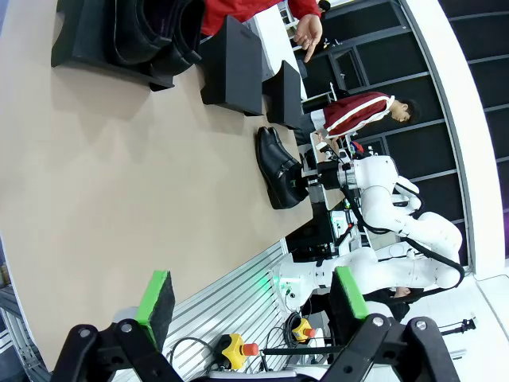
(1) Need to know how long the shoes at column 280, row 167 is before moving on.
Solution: Approximately 26.7 cm.
